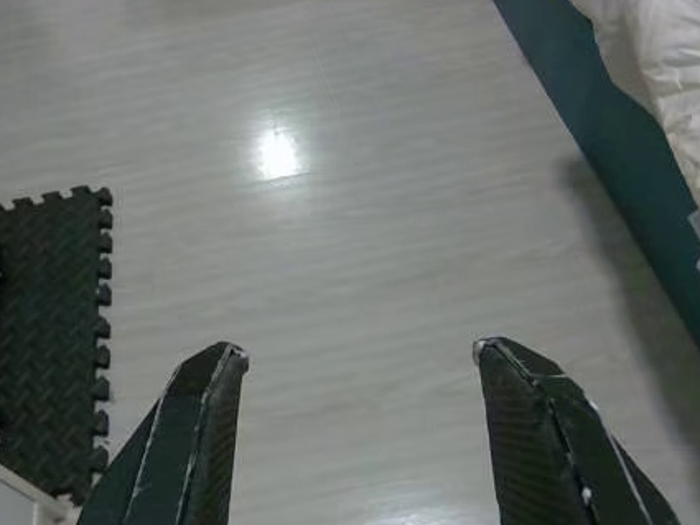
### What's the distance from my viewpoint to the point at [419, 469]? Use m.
0.788 m

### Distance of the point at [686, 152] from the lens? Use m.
0.641 m

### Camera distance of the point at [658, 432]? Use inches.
32.2 in

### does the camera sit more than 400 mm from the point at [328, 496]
yes

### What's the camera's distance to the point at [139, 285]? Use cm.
97.3 cm

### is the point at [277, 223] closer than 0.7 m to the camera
no

